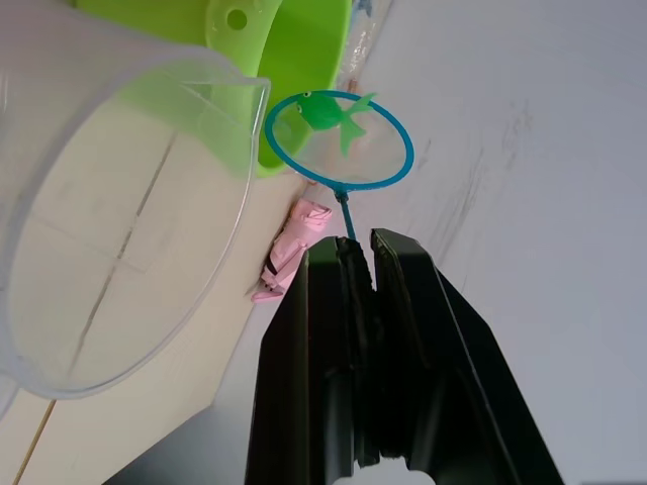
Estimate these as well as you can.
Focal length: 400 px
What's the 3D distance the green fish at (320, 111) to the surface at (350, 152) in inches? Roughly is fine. 1 inch.
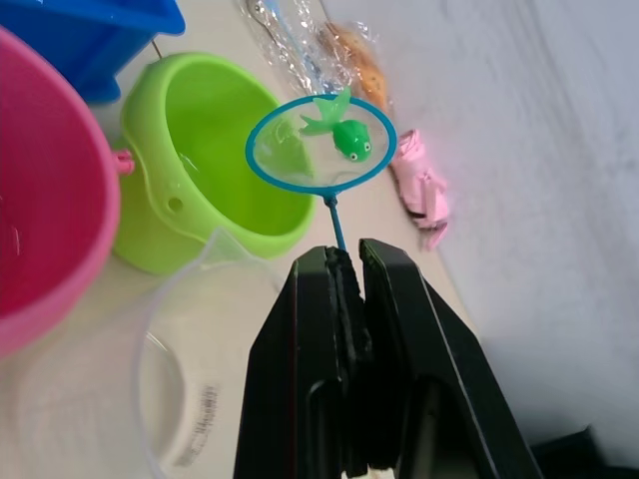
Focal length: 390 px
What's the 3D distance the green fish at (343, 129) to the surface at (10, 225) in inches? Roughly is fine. 6 inches.
